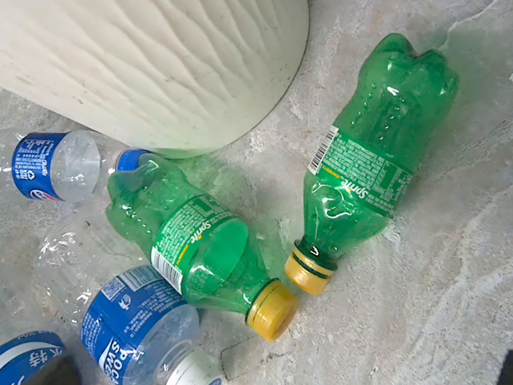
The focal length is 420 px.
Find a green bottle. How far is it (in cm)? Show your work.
Pixel: (364, 164)
Endpoints: (299, 287), (424, 53)
Span in pixels = sqrt((424 - 299)**2 + (287 - 53)**2) = 265 px
Actual span ~ 15.4 cm
Distance = focal length * actual span / span in pixels = 420 * 15.4 / 265 = 24.4 cm
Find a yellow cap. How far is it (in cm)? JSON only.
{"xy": [277, 305], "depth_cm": 25.2}
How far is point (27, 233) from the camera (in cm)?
39.9
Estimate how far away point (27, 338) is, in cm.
29.8
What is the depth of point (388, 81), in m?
0.254
